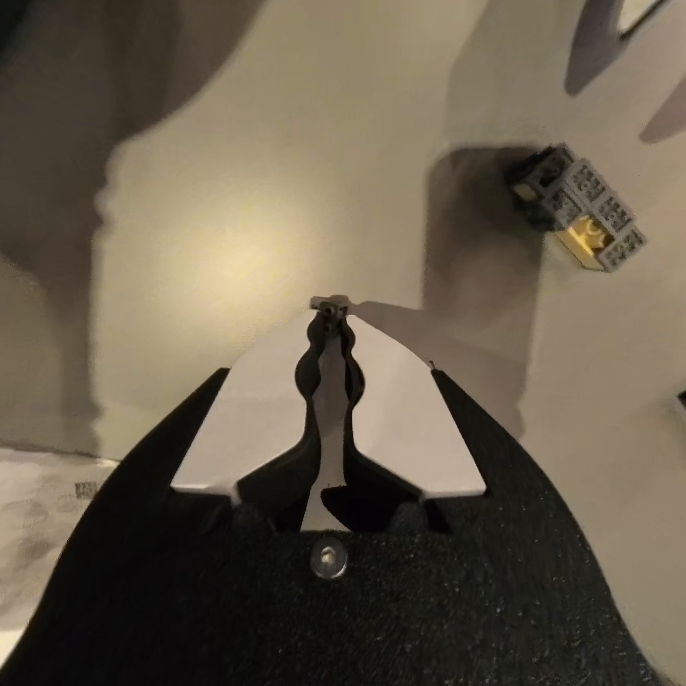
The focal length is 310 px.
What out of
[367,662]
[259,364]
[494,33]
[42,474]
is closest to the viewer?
[367,662]

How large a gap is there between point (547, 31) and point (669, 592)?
29.8 cm

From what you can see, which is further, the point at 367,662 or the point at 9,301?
the point at 9,301

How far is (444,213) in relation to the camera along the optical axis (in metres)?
0.136

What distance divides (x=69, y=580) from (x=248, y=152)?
144mm

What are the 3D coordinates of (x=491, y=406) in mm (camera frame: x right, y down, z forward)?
(75, 32, 163)

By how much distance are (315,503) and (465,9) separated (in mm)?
233

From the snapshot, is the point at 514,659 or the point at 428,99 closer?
the point at 514,659

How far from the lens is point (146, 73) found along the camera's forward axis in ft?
0.400

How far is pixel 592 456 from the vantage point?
0.170 metres

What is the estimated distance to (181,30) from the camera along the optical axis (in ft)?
0.386

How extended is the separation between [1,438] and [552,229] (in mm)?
300

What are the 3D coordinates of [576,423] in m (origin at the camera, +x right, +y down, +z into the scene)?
(0.118, 0.041, 0.164)

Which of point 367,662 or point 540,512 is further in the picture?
point 540,512

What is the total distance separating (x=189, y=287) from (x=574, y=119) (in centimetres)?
17.6

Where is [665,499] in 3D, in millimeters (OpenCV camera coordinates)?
(173, 84, 176)

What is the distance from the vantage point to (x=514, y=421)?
0.165 metres

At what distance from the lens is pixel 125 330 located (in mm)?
153

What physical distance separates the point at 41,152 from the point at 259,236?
99mm

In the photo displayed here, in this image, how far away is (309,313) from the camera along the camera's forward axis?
122mm

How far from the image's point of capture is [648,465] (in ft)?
0.559

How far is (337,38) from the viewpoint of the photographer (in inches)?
4.66

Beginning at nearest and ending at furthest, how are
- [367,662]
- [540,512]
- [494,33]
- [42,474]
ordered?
[367,662] < [540,512] < [494,33] < [42,474]
